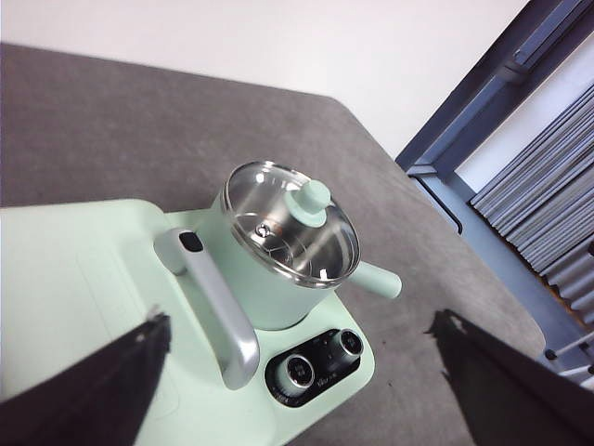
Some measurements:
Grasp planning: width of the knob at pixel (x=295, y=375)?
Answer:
The knob at pixel (x=295, y=375) is roughly 3.6 centimetres across.
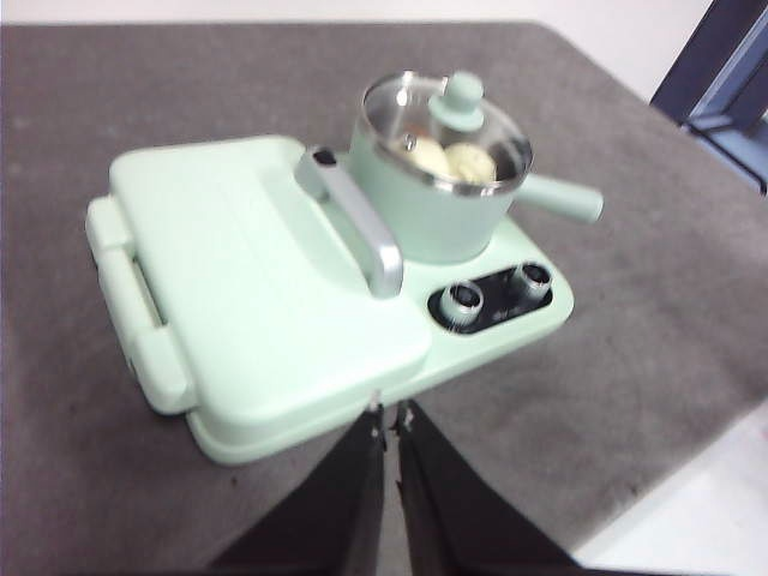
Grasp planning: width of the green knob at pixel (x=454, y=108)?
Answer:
The green knob at pixel (x=454, y=108) is roughly 4.3 centimetres across.
